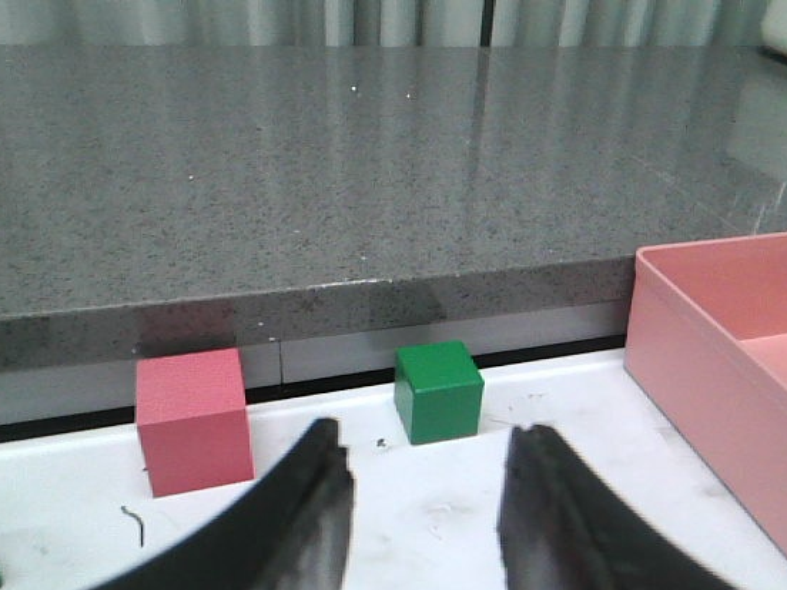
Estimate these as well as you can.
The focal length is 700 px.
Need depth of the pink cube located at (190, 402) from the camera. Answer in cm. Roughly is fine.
40 centimeters
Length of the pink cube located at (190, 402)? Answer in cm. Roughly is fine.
8 centimeters
